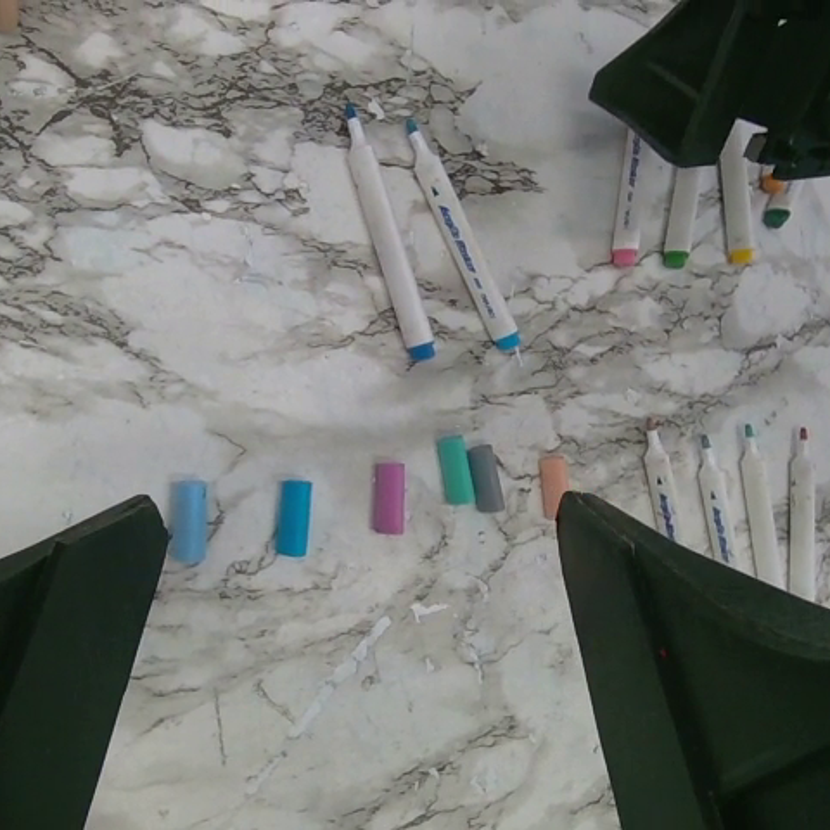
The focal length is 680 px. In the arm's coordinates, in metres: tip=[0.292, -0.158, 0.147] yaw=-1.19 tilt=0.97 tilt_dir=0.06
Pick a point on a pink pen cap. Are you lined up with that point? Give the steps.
Pink pen cap: at (388, 519)
Where the gripper would land if it went straight down: (232, 478)
Offset right in the image ≈ 0.065 m
Offset up in the image ≈ -0.020 m
Image right, in the arm's axes = (cos(yaw), sin(yaw)) = (cos(-1.19), sin(-1.19)) = (0.372, -0.928)
Image up, in the arm's axes = (-sin(yaw), cos(yaw)) = (0.928, 0.372)
Move = offset right · image right + offset up · image up = 0.065 · (0.372, -0.928) + (-0.020) · (0.928, 0.372) = (0.006, -0.068) m
Goal = tip + move = (0.292, -0.158) + (0.006, -0.068) = (0.298, -0.226) m
Length of the move = √(0.006² + (-0.068)²) = 0.068 m
Lined up (within 0.02 m)? 0.068 ≥ 0.02, so no
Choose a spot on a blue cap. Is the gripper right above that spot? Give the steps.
Blue cap: at (294, 502)
Where the gripper would land if it went straight down: (232, 478)
Offset right in the image ≈ 0.024 m
Offset up in the image ≈ -0.011 m
Image right, in the arm's axes = (cos(yaw), sin(yaw)) = (cos(-1.19), sin(-1.19)) = (0.372, -0.928)
Image up, in the arm's axes = (-sin(yaw), cos(yaw)) = (0.928, 0.372)
Move = offset right · image right + offset up · image up = 0.024 · (0.372, -0.928) + (-0.011) · (0.928, 0.372) = (-0.001, -0.026) m
Goal = tip + move = (0.292, -0.158) + (-0.001, -0.026) = (0.291, -0.184) m
Length of the move = √((-0.001)² + (-0.026)²) = 0.026 m
Lined up (within 0.02 m)? 0.026 ≥ 0.02, so no
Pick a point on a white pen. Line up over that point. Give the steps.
White pen: at (383, 229)
Where the gripper would land if it went straight down: (232, 478)
Offset right in the image ≈ 0.063 m
Offset up in the image ≈ 0.105 m
Image right, in the arm's axes = (cos(yaw), sin(yaw)) = (cos(-1.19), sin(-1.19)) = (0.372, -0.928)
Image up, in the arm's axes = (-sin(yaw), cos(yaw)) = (0.928, 0.372)
Move = offset right · image right + offset up · image up = 0.063 · (0.372, -0.928) + 0.105 · (0.928, 0.372) = (0.121, -0.019) m
Goal = tip + move = (0.292, -0.158) + (0.121, -0.019) = (0.413, -0.177) m
Length of the move = √(0.121² + (-0.019)²) = 0.122 m
Lined up to begin with (within 0.02 m)? 0.122 ≥ 0.02, so no
